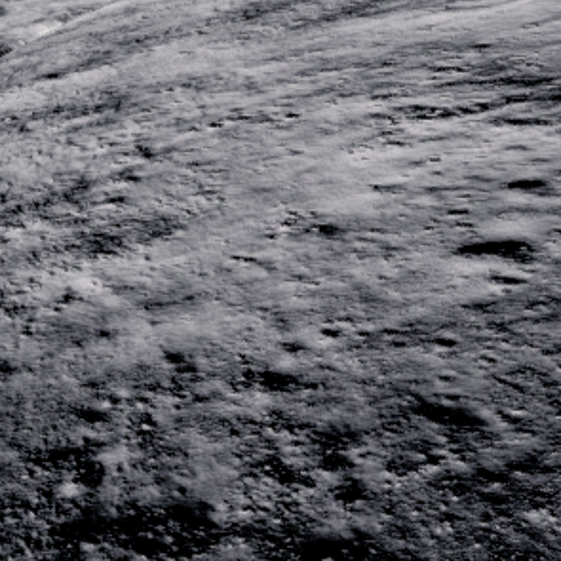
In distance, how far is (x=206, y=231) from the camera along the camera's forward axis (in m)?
18.2

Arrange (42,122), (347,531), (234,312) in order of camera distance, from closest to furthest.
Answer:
(347,531) < (234,312) < (42,122)

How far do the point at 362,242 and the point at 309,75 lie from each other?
18697mm

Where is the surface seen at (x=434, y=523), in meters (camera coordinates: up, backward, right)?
(-2.98, -7.16, 1.88)

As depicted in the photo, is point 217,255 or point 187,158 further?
point 187,158

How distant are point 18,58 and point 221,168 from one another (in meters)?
72.1

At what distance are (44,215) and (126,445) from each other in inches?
613

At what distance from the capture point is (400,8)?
3907 centimetres

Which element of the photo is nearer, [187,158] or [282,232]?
[282,232]

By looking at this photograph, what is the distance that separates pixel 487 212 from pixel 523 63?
11.7 meters

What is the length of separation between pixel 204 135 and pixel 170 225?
8.87 metres

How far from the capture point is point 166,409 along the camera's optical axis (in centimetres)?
1130

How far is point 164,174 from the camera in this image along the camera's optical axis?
2406 centimetres

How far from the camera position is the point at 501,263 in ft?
40.2

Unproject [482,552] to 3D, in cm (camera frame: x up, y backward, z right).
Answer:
(-307, -657, 227)

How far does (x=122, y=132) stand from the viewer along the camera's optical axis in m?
32.0

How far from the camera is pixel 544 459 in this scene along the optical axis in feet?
24.8

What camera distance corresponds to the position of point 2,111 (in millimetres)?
49497

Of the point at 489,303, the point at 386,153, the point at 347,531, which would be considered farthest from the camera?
the point at 386,153

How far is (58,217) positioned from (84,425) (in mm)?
13429

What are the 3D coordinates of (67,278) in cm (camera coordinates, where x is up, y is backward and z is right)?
(-1, -1811, -628)

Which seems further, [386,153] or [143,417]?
[386,153]

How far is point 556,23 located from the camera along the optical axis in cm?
2643
